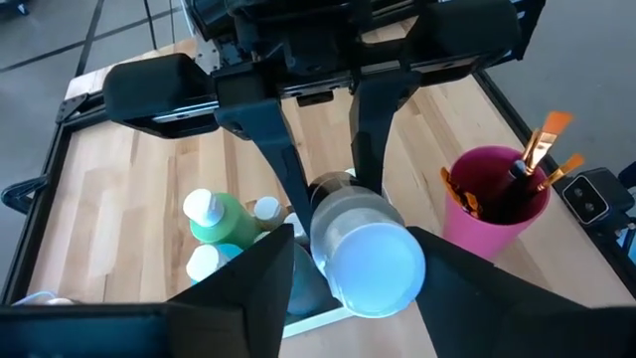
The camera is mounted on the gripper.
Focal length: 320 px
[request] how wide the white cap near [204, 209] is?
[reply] The white cap near [204, 209]: about 1.3 inches.
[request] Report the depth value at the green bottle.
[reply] Around 11.1 inches.
